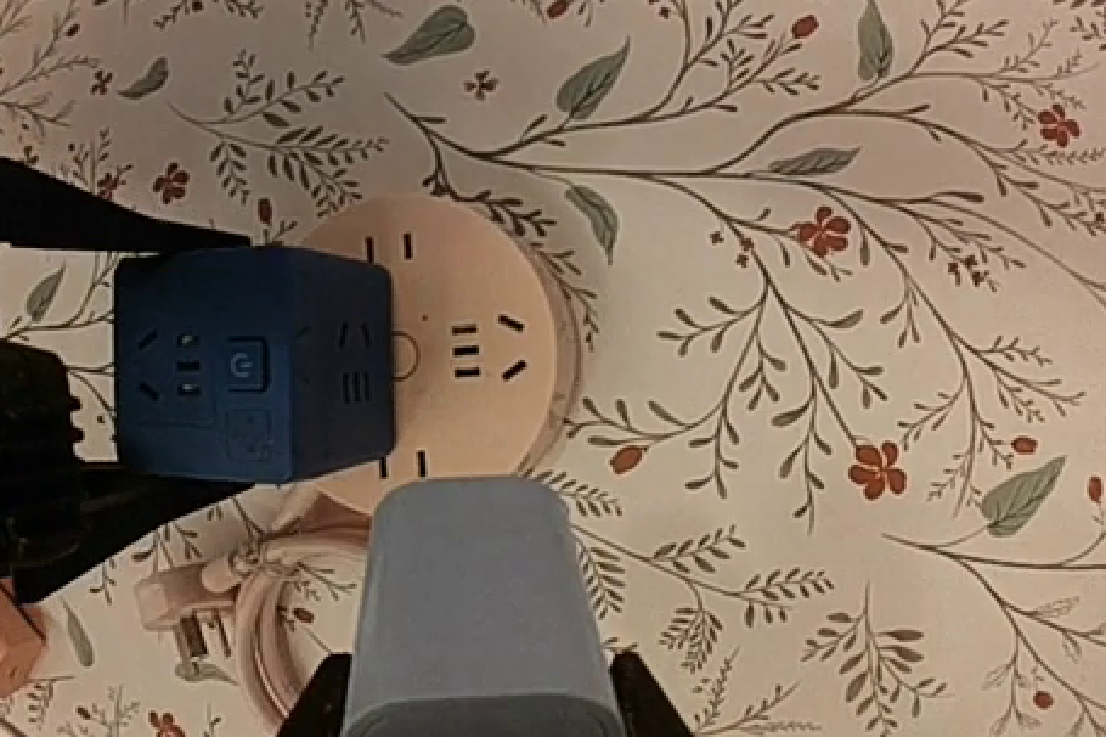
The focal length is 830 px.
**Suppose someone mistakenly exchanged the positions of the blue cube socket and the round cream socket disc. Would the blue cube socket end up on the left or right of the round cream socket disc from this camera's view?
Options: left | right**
right

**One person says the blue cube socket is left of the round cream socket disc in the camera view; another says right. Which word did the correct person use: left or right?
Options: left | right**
left

